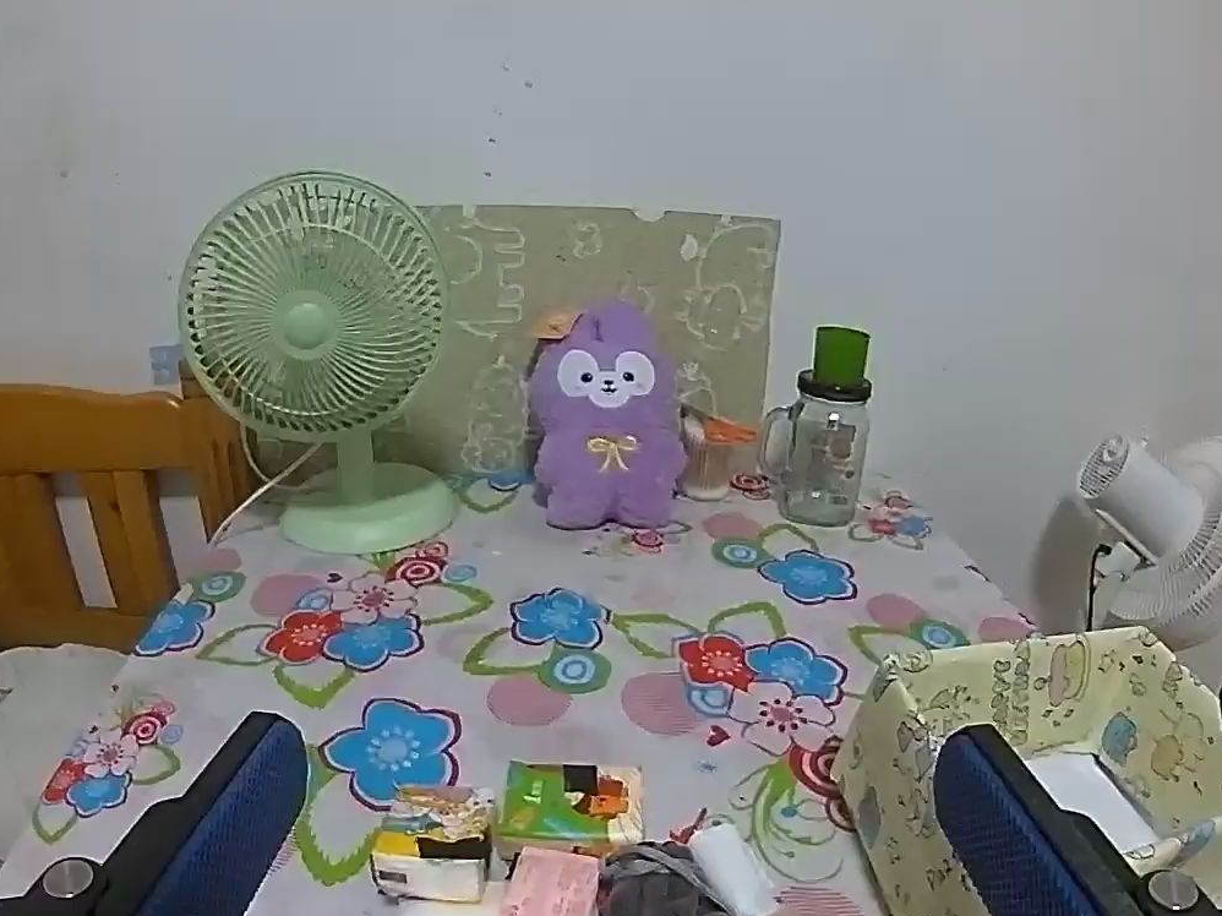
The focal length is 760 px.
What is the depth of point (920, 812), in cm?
29.1
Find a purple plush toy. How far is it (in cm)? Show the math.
Location: (599, 391)
Edges: (539, 420), (677, 409)
Apparent size = sqrt((677 - 539)^2 + (420 - 409)^2) = 138 px
Physical size ≈ 13.2 cm
Depth = focal length * physical size / apparent size = 760 * 13.2 / 138 = 72.7 cm
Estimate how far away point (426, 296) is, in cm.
54.3
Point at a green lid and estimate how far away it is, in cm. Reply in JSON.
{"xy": [838, 347], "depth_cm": 67.2}
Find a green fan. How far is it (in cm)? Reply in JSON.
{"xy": [314, 285], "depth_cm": 50.3}
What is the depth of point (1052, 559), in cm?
96.3
